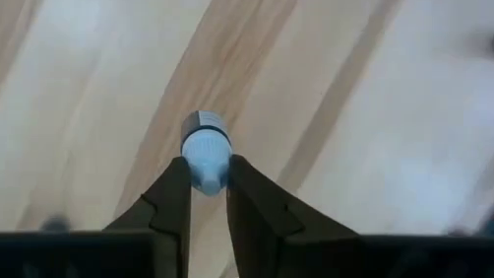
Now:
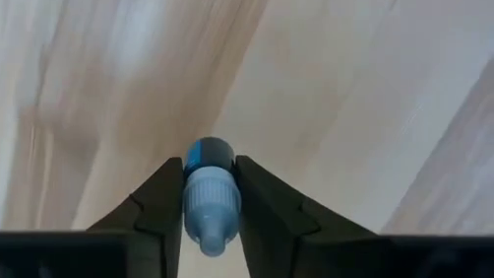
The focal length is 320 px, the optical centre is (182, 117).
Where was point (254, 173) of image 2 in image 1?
on the gripper
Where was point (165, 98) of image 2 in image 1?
out of view
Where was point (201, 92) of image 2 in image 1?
out of view
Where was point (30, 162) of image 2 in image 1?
out of view
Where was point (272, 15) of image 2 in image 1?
out of view
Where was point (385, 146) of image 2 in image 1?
out of view
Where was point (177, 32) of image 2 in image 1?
out of view
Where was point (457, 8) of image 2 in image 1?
out of view
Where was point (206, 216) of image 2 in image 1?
moved
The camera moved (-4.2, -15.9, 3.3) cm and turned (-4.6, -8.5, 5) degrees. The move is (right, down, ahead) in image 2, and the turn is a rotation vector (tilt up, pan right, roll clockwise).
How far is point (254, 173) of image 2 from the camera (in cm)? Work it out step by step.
Same point in image 1: it moves with the camera, so can't triangulate
Estimated depth ≈ 9.1 cm
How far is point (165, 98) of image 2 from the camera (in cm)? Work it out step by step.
Same point in image 1: out of view, so can't triangulate
Estimated depth ≈ 13.4 cm
